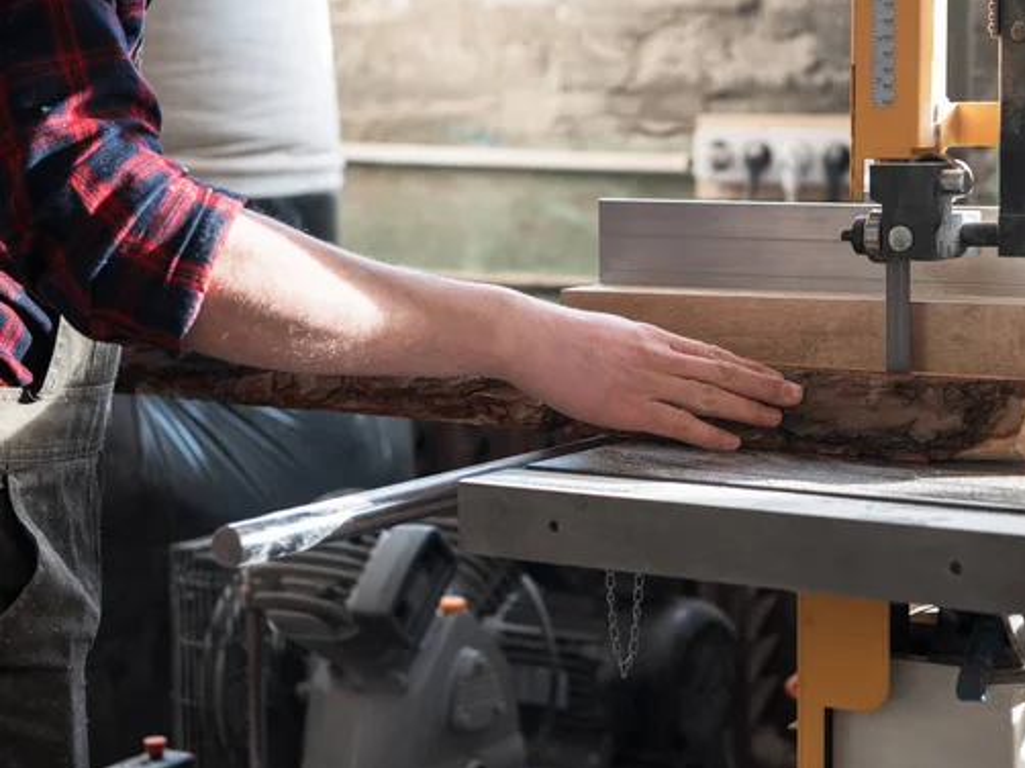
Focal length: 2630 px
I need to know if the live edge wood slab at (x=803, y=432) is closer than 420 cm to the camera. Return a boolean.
True

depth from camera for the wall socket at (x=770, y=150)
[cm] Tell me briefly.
Depth: 430 cm.

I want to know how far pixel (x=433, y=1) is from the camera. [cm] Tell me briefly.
Approximately 478 cm.

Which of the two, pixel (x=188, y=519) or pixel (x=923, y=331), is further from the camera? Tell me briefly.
Pixel (x=188, y=519).

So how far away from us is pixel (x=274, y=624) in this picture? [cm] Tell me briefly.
279 cm, roughly.

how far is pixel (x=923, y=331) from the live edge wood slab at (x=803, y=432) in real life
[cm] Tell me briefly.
I get 14 cm.

